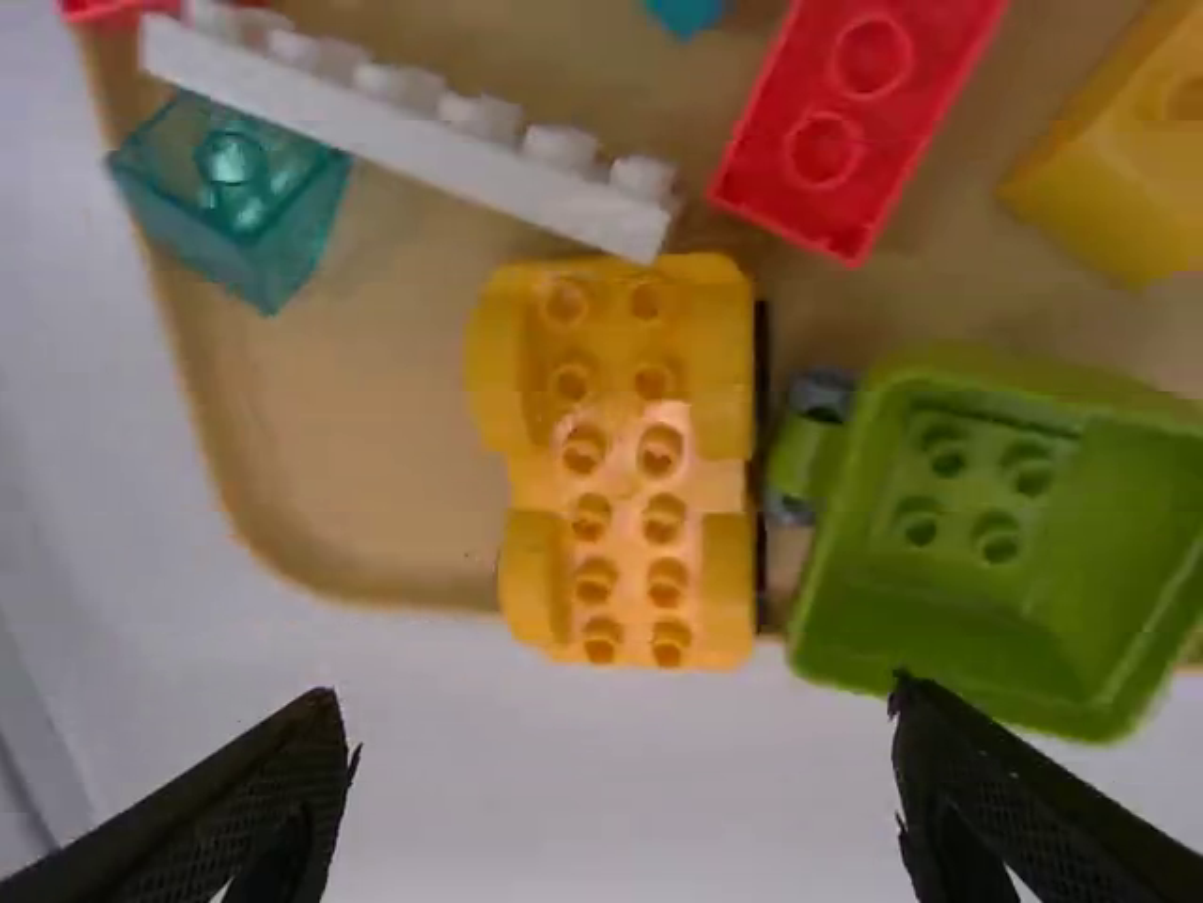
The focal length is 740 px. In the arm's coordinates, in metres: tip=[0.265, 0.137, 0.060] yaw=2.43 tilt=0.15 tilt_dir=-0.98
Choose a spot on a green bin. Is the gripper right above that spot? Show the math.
Green bin: at (980, 565)
Spot straight below the gripper: (664, 504)
Error right in the picture ≈ 0.063 m
Error up in the picture ≈ -0.007 m
Picture right, in the arm's axes = (cos(yaw), sin(yaw)) = (cos(2.43), sin(2.43)) = (-0.757, 0.653)
Picture up, in the arm's axes = (-sin(yaw), cos(yaw)) = (-0.653, -0.757)
Move = error right * picture right + error up * picture up = 0.063 * (-0.757, 0.653) + (-0.007) * (-0.653, -0.757) = (-0.043, 0.046) m
Goal = tip + move = (0.265, 0.137) + (-0.043, 0.046) = (0.222, 0.183) m
Distance to move = sqrt((-0.043)^2 + 0.046^2) = 0.063 m
Lined up (within 0.02 m)? 0.063 >= 0.02, so no
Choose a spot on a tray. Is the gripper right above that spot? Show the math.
Tray: at (376, 452)
Spot straight below the gripper: (664, 504)
Error right in the picture ≈ -0.078 m
Error up in the picture ≈ -0.005 m, ignoring height (the point only appears above the landing spot because of the viewpoint)
Picture right, in the arm's axes = (cos(yaw), sin(yaw)) = (cos(2.43), sin(2.43)) = (-0.757, 0.653)
Picture up, in the arm's axes = (-sin(yaw), cos(yaw)) = (-0.653, -0.757)
Move = error right * picture right + error up * picture up = -0.078 * (-0.757, 0.653) + (-0.005) * (-0.653, -0.757) = (0.062, -0.047) m
Goal = tip + move = (0.265, 0.137) + (0.062, -0.047) = (0.327, 0.090) m
Distance to move = sqrt(0.062^2 + (-0.047)^2) = 0.078 m
Lined up (within 0.02 m)? 0.078 >= 0.02, so no
